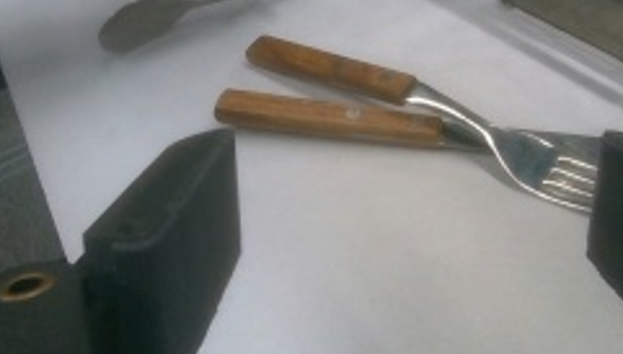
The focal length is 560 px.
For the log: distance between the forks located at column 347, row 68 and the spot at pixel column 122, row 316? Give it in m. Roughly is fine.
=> 0.19 m
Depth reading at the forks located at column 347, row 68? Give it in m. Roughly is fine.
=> 0.25 m
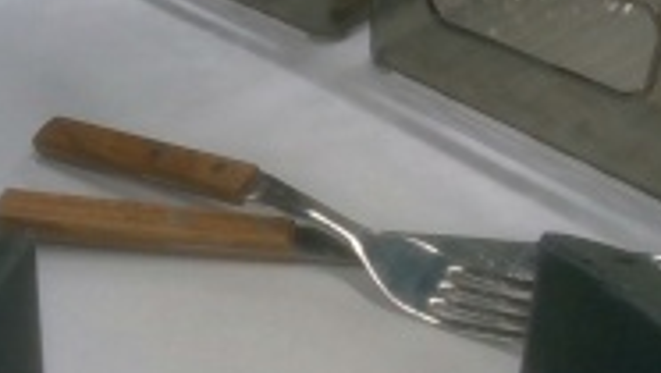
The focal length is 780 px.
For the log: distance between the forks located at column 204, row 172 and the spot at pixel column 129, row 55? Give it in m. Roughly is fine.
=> 0.12 m
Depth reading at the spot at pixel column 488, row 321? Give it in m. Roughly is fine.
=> 0.22 m
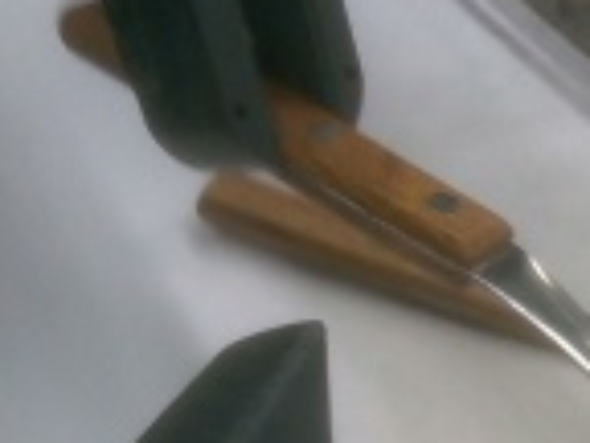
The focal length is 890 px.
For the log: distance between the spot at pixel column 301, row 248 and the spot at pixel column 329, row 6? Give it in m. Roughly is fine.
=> 0.08 m
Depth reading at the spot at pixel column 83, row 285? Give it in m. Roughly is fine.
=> 0.24 m
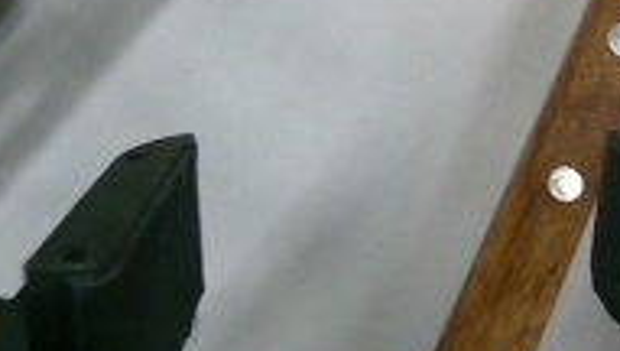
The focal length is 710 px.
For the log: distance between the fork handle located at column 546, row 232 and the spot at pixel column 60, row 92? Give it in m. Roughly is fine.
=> 0.10 m
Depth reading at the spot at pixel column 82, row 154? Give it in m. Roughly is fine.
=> 0.15 m
